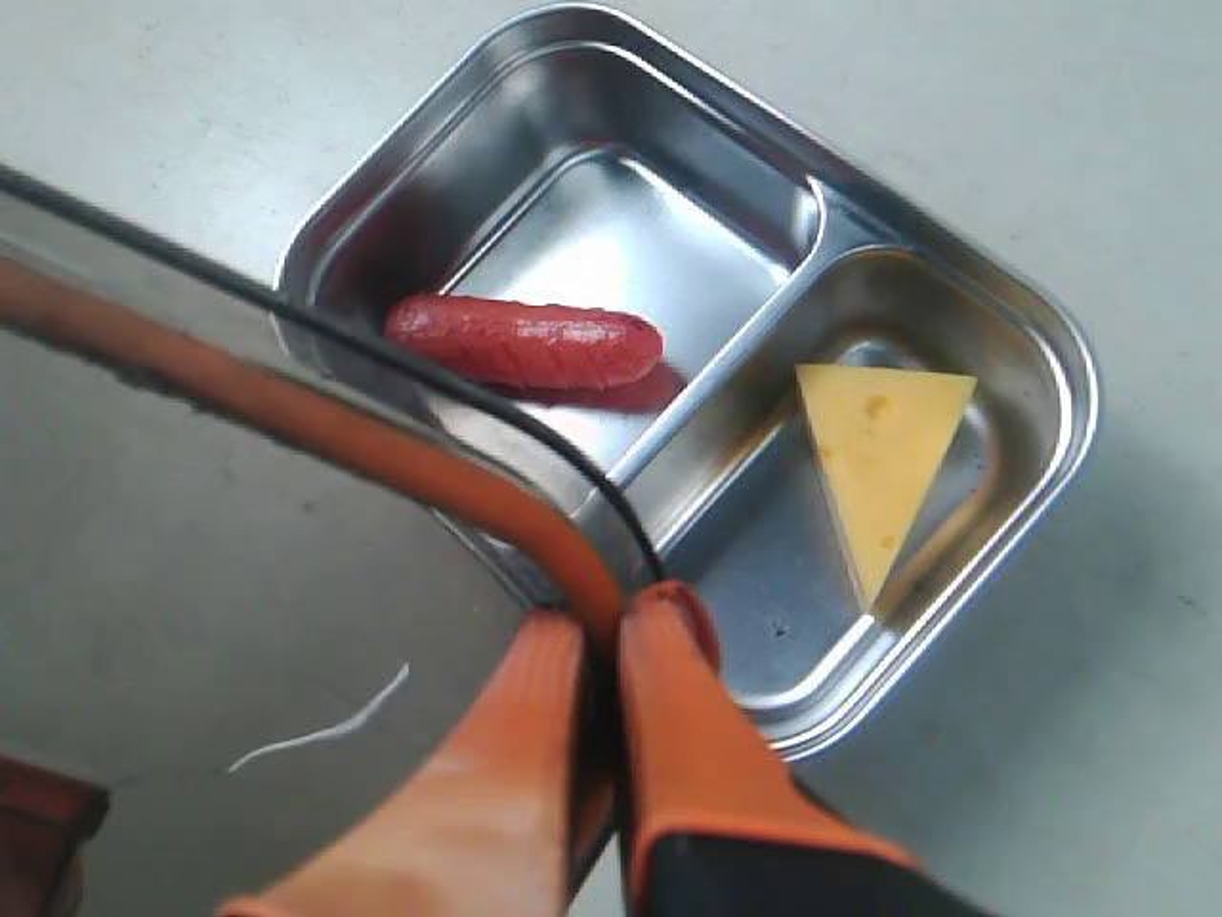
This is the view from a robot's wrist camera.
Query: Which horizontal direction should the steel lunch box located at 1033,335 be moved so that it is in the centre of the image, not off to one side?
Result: Left.
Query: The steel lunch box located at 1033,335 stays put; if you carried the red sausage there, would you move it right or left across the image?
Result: Right.
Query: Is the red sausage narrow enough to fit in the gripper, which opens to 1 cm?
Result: No.
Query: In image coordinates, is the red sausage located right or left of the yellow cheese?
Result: Left.
